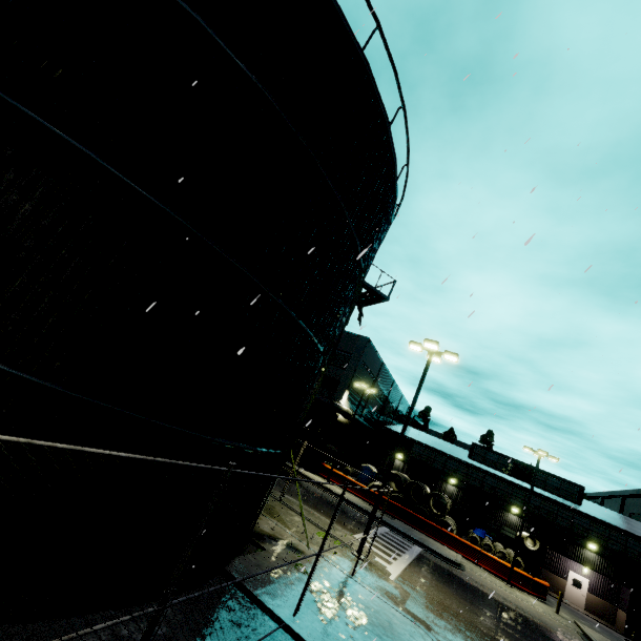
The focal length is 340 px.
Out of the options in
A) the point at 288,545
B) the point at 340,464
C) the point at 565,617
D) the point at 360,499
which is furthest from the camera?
the point at 340,464

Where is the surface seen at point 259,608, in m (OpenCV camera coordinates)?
(-1.36, 6.43, 7.41)

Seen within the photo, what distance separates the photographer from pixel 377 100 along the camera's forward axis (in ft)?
29.1

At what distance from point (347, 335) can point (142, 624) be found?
1329 inches

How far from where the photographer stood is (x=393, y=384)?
50.2 m

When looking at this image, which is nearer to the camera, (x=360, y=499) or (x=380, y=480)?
(x=360, y=499)

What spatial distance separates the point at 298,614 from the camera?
768 cm

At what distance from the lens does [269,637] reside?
21.9 ft

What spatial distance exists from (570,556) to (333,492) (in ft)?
75.9

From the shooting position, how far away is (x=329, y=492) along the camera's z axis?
2738 centimetres

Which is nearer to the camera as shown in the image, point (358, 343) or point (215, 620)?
point (215, 620)

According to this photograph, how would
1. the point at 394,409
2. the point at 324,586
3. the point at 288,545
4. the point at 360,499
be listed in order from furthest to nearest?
the point at 394,409, the point at 360,499, the point at 288,545, the point at 324,586

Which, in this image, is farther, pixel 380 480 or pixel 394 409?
pixel 394 409

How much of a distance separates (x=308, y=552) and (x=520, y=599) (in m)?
20.5

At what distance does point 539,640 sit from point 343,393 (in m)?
22.3

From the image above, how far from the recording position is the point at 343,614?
8.66m

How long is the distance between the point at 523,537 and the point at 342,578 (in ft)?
87.5

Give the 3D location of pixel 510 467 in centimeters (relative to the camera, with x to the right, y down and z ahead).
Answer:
(2129, 1654, 3802)

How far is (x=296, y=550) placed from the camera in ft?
37.3

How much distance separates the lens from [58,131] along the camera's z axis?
4629 mm

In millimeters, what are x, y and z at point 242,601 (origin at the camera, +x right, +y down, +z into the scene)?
(-1727, 6236, 7372)

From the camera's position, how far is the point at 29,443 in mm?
2283

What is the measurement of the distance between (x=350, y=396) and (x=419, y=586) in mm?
22792
